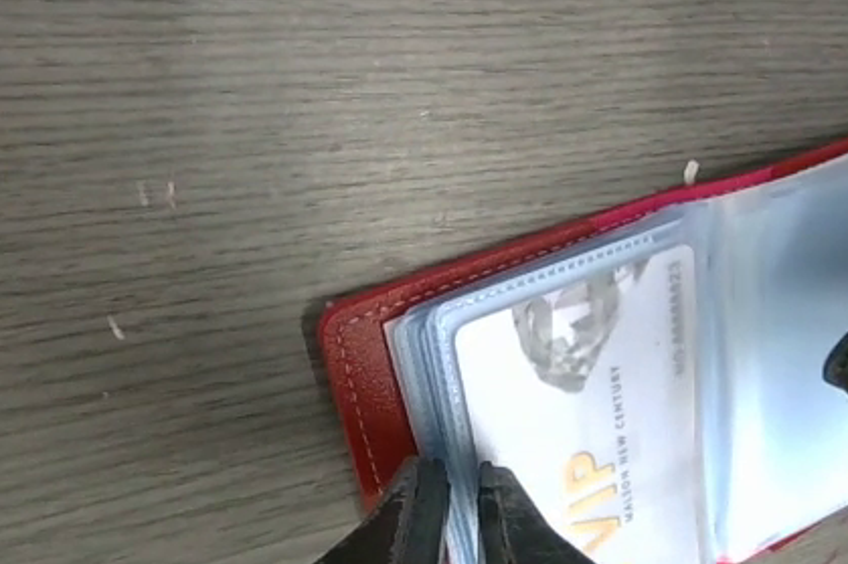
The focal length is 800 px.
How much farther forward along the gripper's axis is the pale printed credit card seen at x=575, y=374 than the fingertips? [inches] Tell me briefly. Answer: Roughly 0.7 inches.
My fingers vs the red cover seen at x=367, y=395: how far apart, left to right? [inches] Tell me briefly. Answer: Roughly 0.6 inches left for the red cover.
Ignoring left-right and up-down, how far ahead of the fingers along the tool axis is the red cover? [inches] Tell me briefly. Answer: 0.4 inches from the fingertips.
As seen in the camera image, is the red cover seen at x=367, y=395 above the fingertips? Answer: Yes.
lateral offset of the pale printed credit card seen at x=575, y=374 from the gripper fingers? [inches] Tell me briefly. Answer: 0.9 inches right or so.
